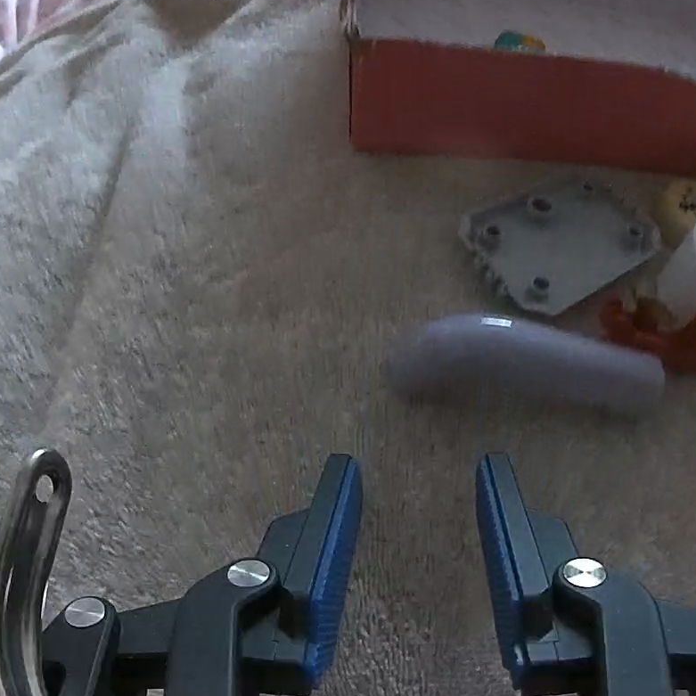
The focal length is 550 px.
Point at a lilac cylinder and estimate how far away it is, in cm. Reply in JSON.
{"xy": [521, 364], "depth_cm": 13.5}
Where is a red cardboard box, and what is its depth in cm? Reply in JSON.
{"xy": [600, 131], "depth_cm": 18.7}
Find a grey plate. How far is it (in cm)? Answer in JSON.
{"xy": [558, 246], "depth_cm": 17.3}
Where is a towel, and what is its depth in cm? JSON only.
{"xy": [110, 265], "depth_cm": 15.2}
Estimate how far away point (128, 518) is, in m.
0.116
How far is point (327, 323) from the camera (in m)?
0.156
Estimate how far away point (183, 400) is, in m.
0.136
